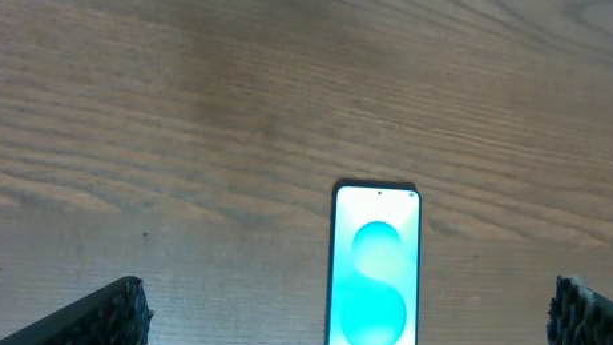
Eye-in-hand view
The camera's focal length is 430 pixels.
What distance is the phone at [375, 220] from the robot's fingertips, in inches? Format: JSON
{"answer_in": 10.0}
